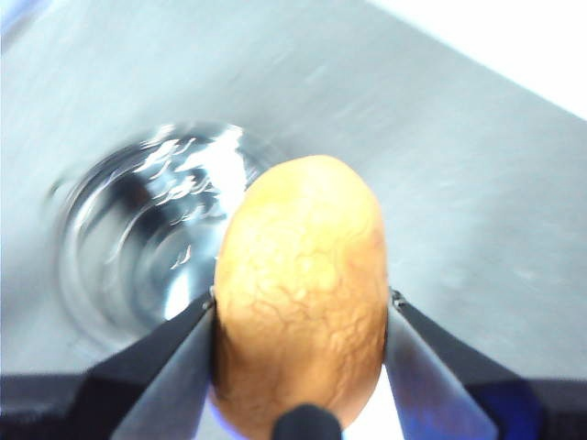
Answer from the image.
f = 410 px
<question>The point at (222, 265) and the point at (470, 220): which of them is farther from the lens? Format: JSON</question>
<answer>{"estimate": "point at (470, 220)"}</answer>
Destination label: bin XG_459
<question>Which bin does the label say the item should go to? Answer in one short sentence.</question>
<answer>The item should go to bin XG_459.</answer>
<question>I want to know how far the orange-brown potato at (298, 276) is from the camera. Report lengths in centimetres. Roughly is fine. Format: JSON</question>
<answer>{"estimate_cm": 11}</answer>
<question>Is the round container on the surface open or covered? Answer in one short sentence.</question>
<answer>It is open, with no lid on it.</answer>
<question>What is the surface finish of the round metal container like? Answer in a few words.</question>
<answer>Shiny and reflective</answer>
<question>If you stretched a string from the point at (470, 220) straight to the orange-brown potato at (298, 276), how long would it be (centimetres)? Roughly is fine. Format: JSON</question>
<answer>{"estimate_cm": 49}</answer>
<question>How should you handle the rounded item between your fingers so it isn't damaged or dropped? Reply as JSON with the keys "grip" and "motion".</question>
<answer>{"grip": "firm enough to hold it but gentle, so it isn't squashed", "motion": "slow and steady, without jerks"}</answer>
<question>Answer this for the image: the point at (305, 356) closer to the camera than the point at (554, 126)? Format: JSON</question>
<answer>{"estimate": true}</answer>
